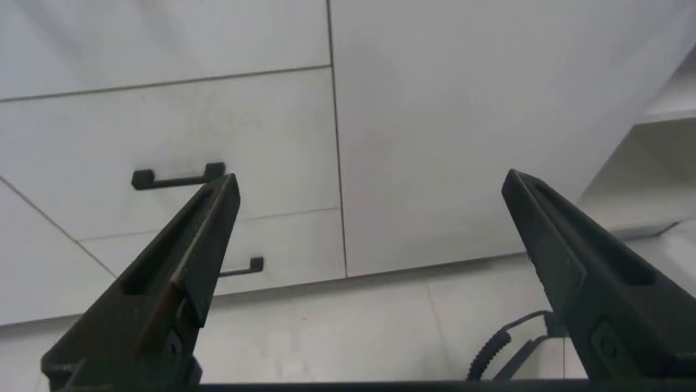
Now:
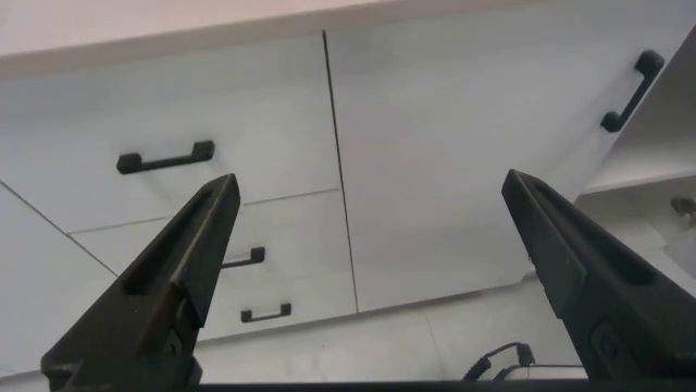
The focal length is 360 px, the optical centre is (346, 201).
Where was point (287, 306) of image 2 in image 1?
[259, 260]
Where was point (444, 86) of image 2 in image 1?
out of view
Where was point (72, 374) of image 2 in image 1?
on the gripper
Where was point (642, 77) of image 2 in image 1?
out of view
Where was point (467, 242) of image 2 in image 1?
[486, 182]
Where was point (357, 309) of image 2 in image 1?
[345, 274]
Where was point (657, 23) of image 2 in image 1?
out of view
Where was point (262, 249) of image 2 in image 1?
[221, 167]
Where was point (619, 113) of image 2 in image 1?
out of view
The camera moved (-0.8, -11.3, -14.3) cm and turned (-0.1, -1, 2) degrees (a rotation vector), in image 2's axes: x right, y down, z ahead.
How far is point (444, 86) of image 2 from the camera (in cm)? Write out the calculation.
Match in image 1: out of view, so can't triangulate
Depth ≈ 39.2 cm
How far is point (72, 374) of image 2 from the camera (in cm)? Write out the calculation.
Match in image 1: it moves with the camera, so can't triangulate
Depth ≈ 6.3 cm
